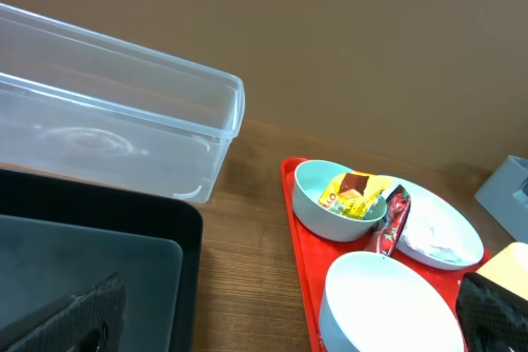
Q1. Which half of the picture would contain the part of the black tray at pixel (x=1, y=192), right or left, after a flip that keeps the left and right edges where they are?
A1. Left.

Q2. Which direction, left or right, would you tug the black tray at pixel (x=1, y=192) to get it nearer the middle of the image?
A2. Right.

